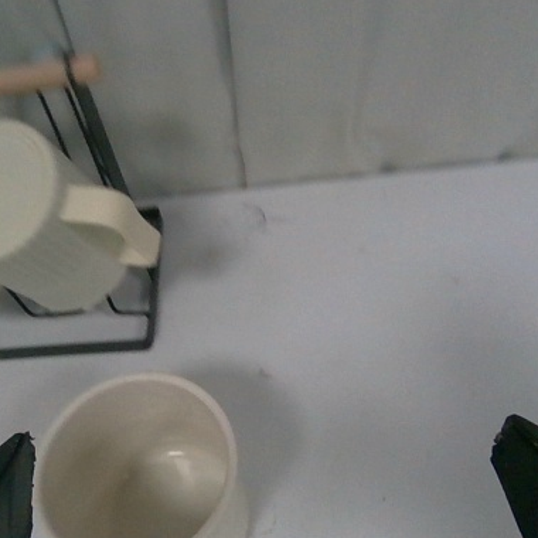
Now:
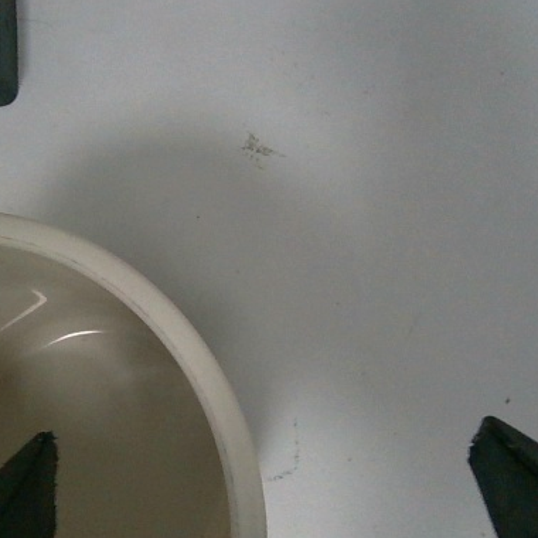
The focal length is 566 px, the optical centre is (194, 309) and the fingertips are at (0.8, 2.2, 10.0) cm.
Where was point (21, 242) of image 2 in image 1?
[171, 381]
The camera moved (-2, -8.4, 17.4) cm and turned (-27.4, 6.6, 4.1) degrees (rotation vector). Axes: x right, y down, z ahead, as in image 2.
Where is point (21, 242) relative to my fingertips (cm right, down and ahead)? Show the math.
Match in image 1: (171, 381)
Lens distortion: small
Corrected for the turn = (171, 381) rotated by (27.4, -6.6, -4.1) degrees = (96, 105)
Disparity in y = 105 - 242 = -137 px
Pixels from centre = 105 - 309 = -204 px
Depth = (focal length * move down - pixels from centre * move ahead) / disparity = (566 * (-8.4) - (-204) * 17.4) / (-137) = (-4754.4 - (-3549.6)) / (-137) = -1204.8 / (-137) = 8.8 cm
Right of the camera = (x - centre x) * depth / focal length = (21 - 194) * 8.8 / 566 = -2.7 cm
Down from the camera = (y - centre y) * depth / focal length = (242 - 309) * 8.8 / 566 = -1.0 cm
Offset = (right, down, depth) - fingertips = (-2.7, -1.0, 8.8) - (0.8, 2.2, 10.0) = (-3.5, -3.2, -1.2) cm
Between the fingers? no
